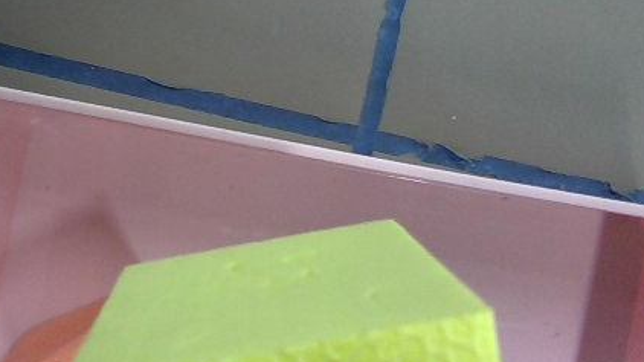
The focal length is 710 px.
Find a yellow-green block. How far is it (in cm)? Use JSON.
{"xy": [322, 341], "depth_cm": 11.1}
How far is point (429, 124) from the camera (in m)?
0.349
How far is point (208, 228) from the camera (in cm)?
33.7
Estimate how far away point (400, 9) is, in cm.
34.8
